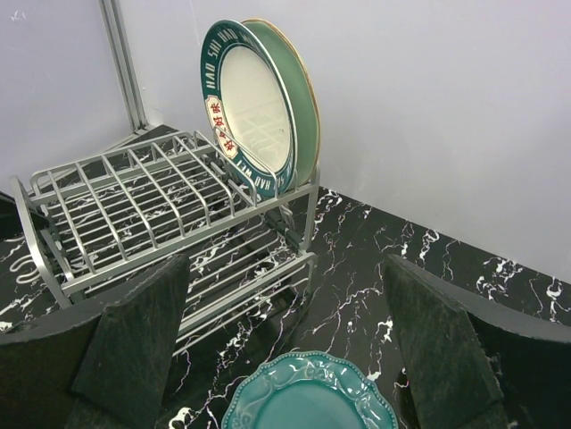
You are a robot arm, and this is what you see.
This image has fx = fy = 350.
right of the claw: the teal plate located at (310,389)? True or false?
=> true
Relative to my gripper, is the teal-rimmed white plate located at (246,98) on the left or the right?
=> left
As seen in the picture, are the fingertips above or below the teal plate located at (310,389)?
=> above
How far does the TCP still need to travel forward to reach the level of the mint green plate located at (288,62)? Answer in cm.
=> 23.3 centimetres
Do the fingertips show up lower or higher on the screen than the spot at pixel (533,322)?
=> higher
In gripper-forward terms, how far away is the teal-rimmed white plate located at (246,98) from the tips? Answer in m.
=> 0.294 metres
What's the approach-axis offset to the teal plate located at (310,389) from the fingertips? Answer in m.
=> 0.038 metres
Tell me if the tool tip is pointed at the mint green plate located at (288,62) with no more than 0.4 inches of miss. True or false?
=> false
